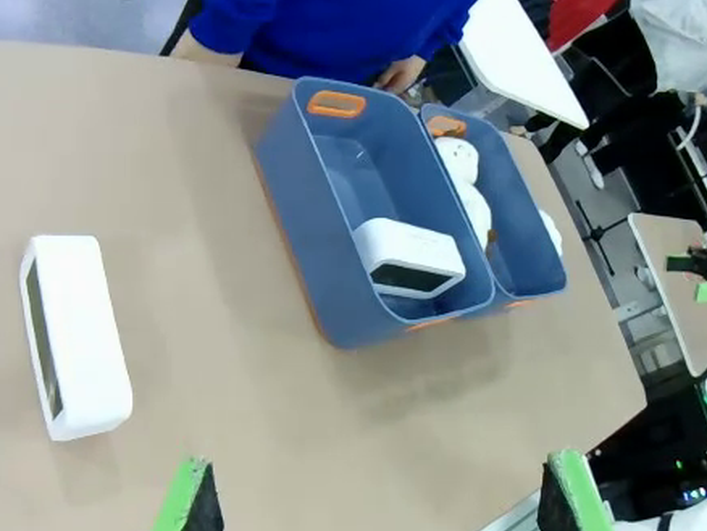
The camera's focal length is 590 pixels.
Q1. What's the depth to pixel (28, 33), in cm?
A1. 146.1

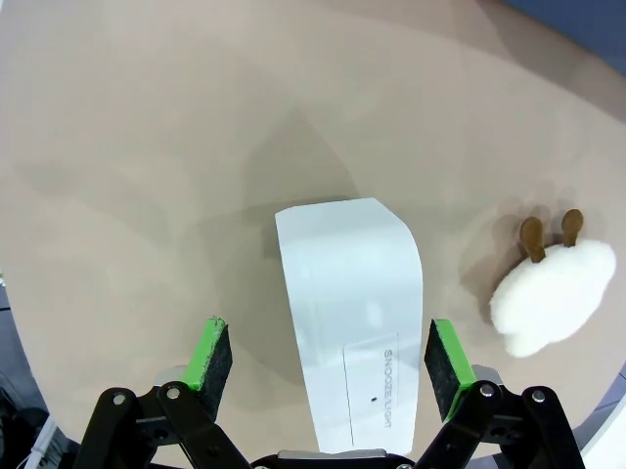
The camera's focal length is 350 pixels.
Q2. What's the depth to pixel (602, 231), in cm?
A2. 20.5

